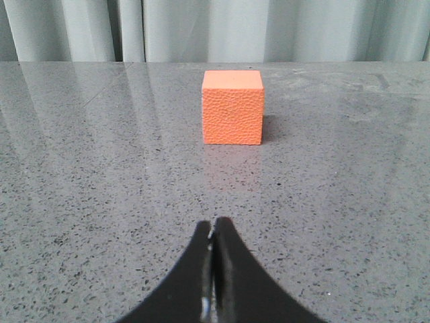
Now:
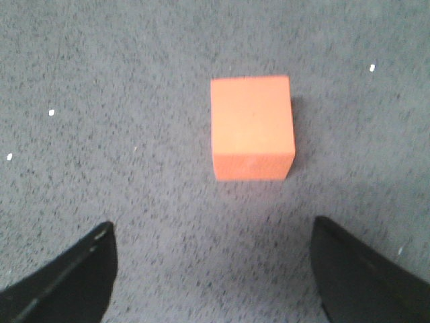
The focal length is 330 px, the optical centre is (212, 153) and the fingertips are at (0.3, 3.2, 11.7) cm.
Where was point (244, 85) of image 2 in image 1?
[228, 72]
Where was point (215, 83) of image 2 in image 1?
[207, 71]
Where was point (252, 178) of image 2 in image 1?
[233, 142]
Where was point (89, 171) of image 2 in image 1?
[98, 138]
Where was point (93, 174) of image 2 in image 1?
[100, 139]
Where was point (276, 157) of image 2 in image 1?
[250, 93]
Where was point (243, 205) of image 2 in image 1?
[225, 155]
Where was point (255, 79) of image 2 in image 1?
[236, 71]
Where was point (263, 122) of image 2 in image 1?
[241, 80]
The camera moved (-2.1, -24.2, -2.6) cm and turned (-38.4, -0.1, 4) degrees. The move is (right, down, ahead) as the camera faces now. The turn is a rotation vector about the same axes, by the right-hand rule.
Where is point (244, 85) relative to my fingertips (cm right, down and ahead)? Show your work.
Match in image 1: (228, 72)
Lens distortion: small
With the camera's turn undone = (228, 72) rotated by (38.4, 0.1, -4) degrees = (218, -274)
Disparity in y = -274 - 85 = -359 px
Pixels from centre = -274 - 153 = -427 px
Depth = (focal length * move down - pixels from centre * move ahead) / disparity = (330 * (-24.2) - (-427) * (-2.6)) / (-359) = (-7986 - 1110.2) / (-359) = -9096.2 / (-359) = 25.3 cm
Right of the camera = (x - centre x) * depth / focal length = (244 - 212) * 25.3 / 330 = 2.5 cm
Down from the camera = (y - centre y) * depth / focal length = (85 - 153) * 25.3 / 330 = -5.2 cm
Offset = (right, down, depth) - fingertips = (2.5, -5.2, 25.3) - (0.3, 3.2, 11.7) = (2.2, -8.4, 13.6) cm
Between the fingers? no
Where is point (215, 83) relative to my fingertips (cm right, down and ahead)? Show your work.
Match in image 1: (207, 71)
Lens distortion: small
With the camera's turn undone = (207, 71) rotated by (38.4, 0.1, -4) degrees = (185, -273)
Disparity in y = -273 - 83 = -356 px
Pixels from centre = -273 - 153 = -426 px
Depth = (focal length * move down - pixels from centre * move ahead) / disparity = (330 * (-24.2) - (-426) * (-2.6)) / (-356) = (-7986 - 1107.6) / (-356) = -9093.6 / (-356) = 25.5 cm
Right of the camera = (x - centre x) * depth / focal length = (215 - 212) * 25.5 / 330 = 0.2 cm
Down from the camera = (y - centre y) * depth / focal length = (83 - 153) * 25.5 / 330 = -5.4 cm
Offset = (right, down, depth) - fingertips = (0.2, -5.4, 25.5) - (0.3, 3.2, 11.7) = (-0.1, -8.6, 13.8) cm
Between the fingers? no
